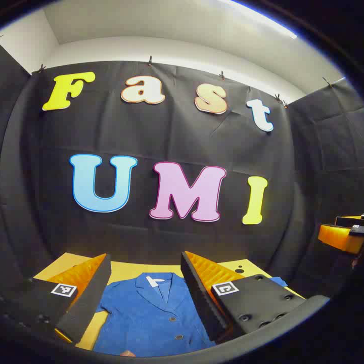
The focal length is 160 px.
<question>camera to the point at (207, 206) distance pls
Roughly is fine.</question>
<answer>0.79m</answer>
<question>camera to the point at (126, 261) distance pls
Roughly is fine.</question>
<answer>0.74m</answer>
<question>camera to the point at (93, 138) distance pls
Roughly is fine.</question>
<answer>0.67m</answer>
